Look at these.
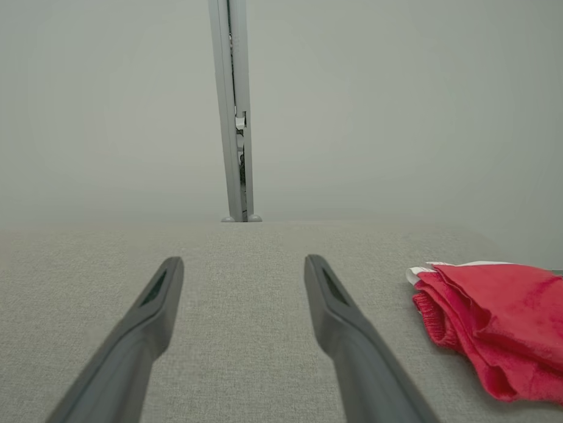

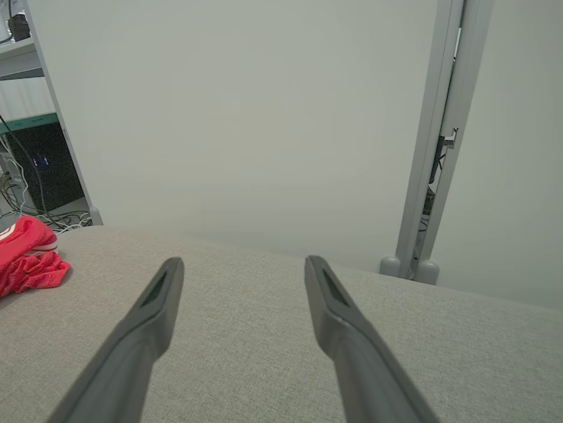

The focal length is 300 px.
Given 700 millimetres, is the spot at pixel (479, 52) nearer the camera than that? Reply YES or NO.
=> YES
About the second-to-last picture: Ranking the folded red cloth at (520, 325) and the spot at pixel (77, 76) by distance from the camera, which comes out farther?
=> The spot at pixel (77, 76)
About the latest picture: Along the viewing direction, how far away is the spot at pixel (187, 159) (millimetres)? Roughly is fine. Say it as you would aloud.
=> Seven hundred sixty-eight millimetres
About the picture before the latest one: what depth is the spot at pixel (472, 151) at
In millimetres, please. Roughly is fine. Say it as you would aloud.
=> Seven hundred fifty-seven millimetres
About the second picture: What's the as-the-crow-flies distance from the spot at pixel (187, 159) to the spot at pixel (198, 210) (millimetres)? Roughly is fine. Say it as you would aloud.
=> One hundred forty-four millimetres
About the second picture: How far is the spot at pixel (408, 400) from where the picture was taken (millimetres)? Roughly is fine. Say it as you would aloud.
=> Sixty-one millimetres
